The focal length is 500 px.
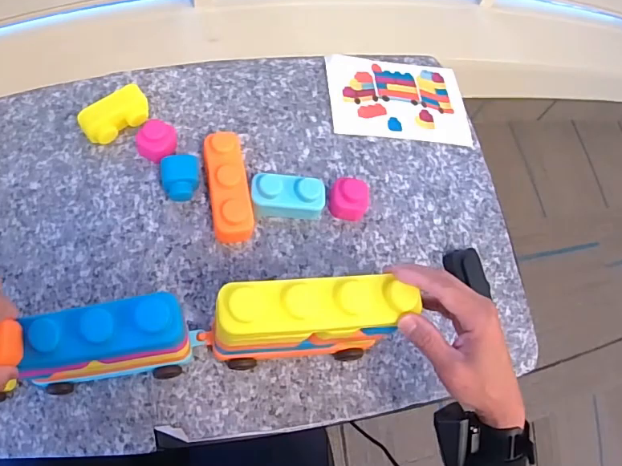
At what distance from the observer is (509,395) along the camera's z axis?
1.316 feet

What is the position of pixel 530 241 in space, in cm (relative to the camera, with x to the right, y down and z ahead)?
(77.4, 1.8, 160.4)

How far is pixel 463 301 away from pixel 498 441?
0.446 feet

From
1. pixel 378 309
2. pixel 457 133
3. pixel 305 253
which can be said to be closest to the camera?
pixel 378 309

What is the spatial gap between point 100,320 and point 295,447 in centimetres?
43.2

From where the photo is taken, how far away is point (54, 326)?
0.35 metres

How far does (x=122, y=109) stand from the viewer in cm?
58.1

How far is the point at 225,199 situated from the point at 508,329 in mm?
403

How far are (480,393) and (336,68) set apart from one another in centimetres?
49.4

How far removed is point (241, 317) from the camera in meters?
0.39

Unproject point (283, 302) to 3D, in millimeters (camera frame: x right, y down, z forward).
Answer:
(-22, 56, 396)

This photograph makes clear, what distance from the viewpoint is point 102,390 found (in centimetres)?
48.7

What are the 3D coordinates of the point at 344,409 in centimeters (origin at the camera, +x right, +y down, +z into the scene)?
(4.4, 19.8, 53.8)

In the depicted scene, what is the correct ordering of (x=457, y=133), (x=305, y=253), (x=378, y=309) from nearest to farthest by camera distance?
(x=378, y=309)
(x=305, y=253)
(x=457, y=133)

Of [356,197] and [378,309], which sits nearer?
[378,309]

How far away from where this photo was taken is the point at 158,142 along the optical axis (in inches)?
22.42

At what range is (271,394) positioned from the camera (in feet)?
1.73

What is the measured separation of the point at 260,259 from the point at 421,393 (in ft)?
0.83

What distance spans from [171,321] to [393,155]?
0.41 meters

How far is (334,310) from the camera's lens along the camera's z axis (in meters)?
0.41

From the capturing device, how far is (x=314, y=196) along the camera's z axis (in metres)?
0.58
